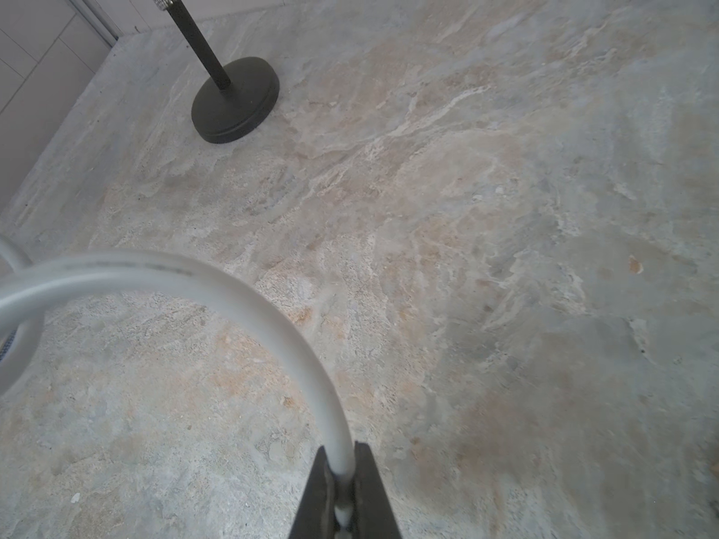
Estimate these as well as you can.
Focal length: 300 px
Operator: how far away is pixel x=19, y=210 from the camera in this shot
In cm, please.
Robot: around 43.6 cm
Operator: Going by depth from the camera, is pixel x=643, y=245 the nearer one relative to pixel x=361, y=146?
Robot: yes
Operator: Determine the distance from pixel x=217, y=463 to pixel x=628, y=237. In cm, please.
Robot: around 31.6 cm
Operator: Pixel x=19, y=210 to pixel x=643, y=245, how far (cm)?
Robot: around 73.7 cm
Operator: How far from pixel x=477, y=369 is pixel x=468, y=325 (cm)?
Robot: around 2.7 cm
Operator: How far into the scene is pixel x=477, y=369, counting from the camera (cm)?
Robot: around 19.4 cm
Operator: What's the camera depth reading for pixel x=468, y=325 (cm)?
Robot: around 20.6 cm
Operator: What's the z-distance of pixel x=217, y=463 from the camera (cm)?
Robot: around 21.3 cm
